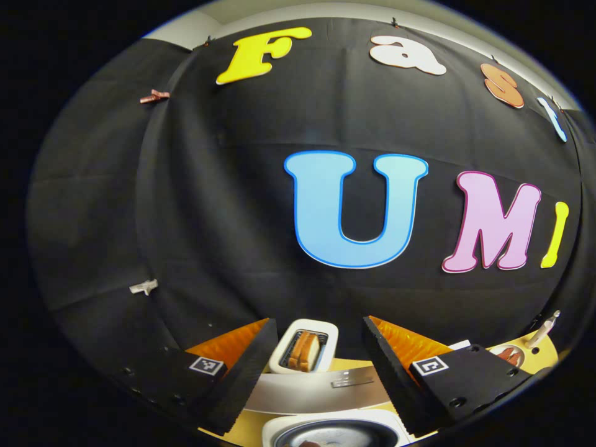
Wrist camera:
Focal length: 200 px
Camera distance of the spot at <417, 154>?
36.3 centimetres

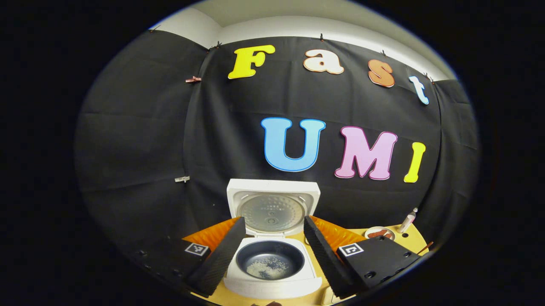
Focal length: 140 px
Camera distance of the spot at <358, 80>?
54.4 centimetres

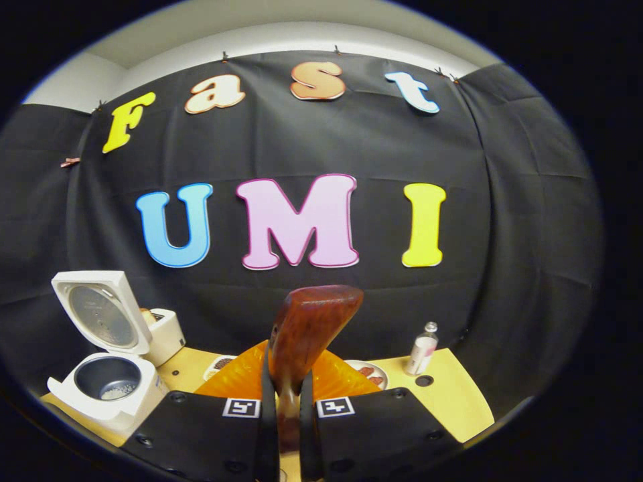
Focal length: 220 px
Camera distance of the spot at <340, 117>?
61.5 centimetres

